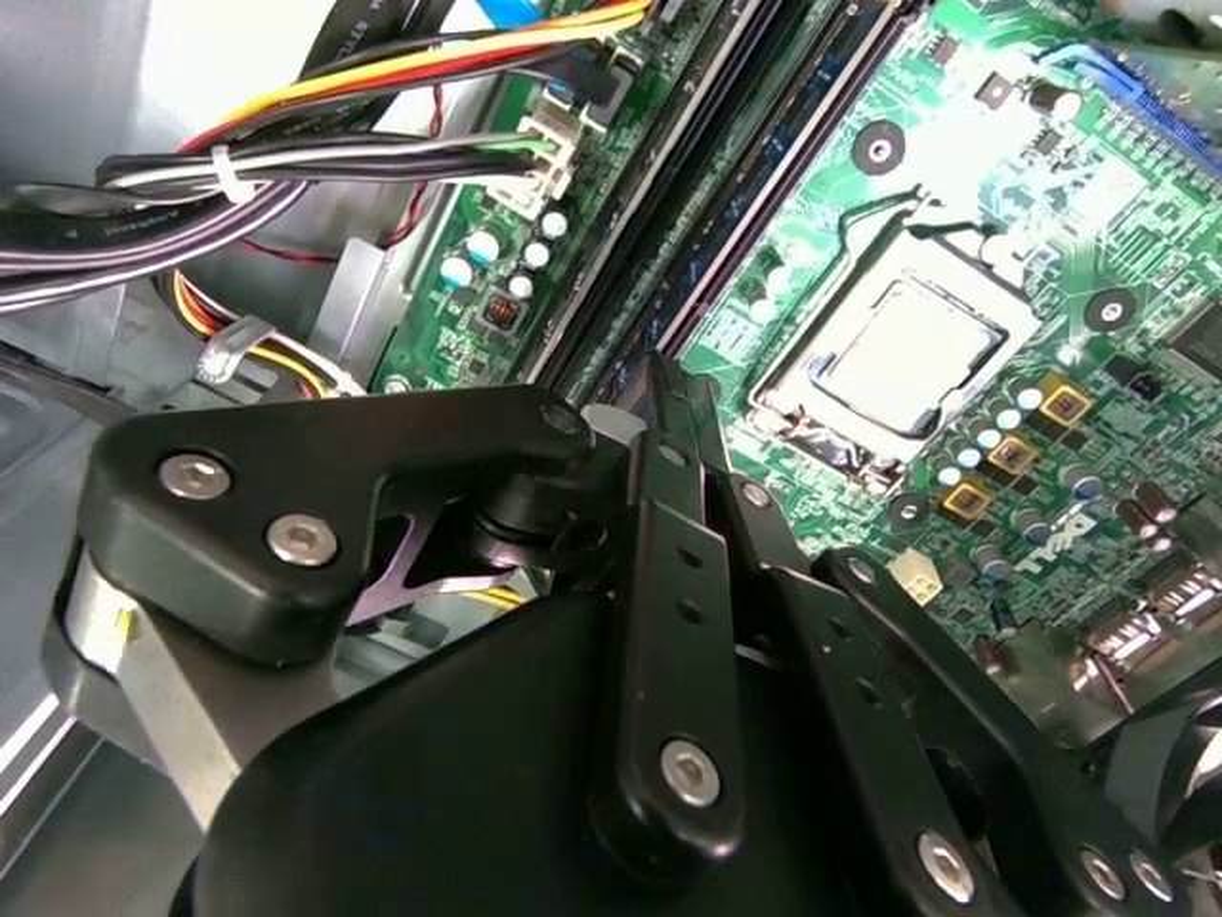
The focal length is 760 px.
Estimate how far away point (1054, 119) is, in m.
0.167
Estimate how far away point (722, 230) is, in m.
0.173
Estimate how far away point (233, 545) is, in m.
0.068
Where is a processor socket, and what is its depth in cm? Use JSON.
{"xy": [913, 323], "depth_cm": 19.1}
